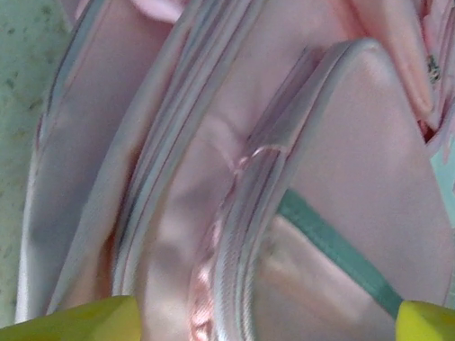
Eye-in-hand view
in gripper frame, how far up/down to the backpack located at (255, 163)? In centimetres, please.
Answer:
Up 2.7 centimetres.
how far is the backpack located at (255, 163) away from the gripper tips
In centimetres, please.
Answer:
4.9 centimetres.
